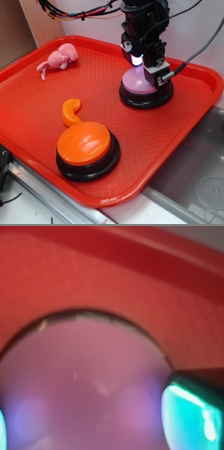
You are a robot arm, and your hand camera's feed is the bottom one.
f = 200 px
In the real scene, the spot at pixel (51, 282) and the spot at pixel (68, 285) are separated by 1 cm, point to point.
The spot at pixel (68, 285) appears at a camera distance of 10 cm.
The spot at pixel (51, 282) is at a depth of 10 cm.
